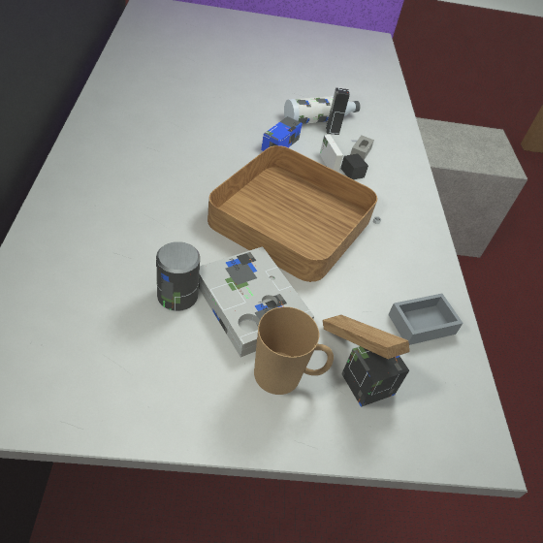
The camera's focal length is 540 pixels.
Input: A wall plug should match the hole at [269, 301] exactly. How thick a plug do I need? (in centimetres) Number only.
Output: 2.9
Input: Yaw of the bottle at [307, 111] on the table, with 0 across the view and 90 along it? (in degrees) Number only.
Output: 21
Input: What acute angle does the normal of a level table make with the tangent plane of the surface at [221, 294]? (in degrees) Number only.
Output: 90
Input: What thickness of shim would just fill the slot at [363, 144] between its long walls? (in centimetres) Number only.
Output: 1.8
